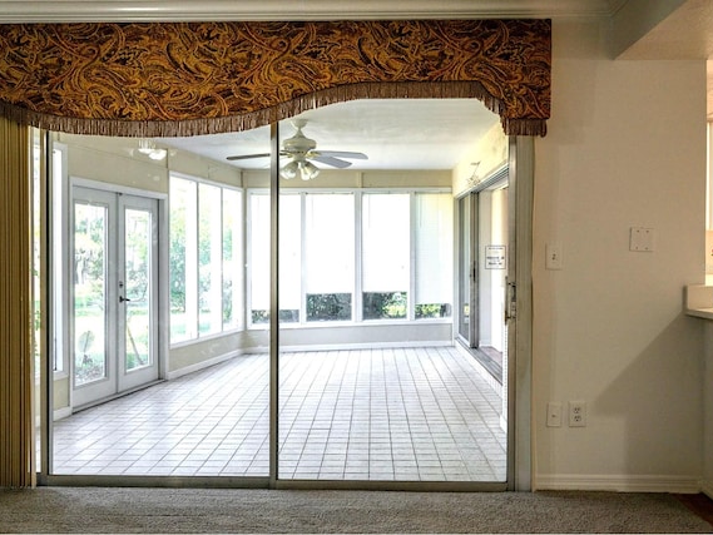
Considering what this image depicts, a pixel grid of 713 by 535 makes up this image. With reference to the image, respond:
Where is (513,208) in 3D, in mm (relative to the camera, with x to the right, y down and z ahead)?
(813, -306, 2794)

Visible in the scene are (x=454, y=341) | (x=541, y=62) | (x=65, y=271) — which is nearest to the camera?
(x=541, y=62)

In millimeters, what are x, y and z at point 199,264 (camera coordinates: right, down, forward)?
(-1011, -16, 3436)

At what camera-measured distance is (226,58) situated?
268cm

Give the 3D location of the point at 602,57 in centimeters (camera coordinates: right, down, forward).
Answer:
(126, -108, 277)

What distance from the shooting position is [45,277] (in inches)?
113

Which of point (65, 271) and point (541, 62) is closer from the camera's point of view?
point (541, 62)

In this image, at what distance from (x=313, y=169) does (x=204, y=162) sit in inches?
27.1

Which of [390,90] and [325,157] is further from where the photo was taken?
[325,157]

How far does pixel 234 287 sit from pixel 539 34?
7.17ft

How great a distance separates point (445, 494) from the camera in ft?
9.05

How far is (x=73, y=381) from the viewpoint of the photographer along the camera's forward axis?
3307mm

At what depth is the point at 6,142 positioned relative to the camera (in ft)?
8.98

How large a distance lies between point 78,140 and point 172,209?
682 mm

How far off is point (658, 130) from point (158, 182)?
2971 millimetres

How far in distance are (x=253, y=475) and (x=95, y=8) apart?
8.30ft

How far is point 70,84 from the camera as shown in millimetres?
2683

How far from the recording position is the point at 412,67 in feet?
8.66

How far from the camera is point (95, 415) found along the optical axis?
10.8 ft

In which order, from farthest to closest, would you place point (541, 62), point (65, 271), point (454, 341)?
point (454, 341) → point (65, 271) → point (541, 62)

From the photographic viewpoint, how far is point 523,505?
2.62 metres

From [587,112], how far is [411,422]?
2.06 m

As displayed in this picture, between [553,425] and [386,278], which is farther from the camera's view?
[386,278]
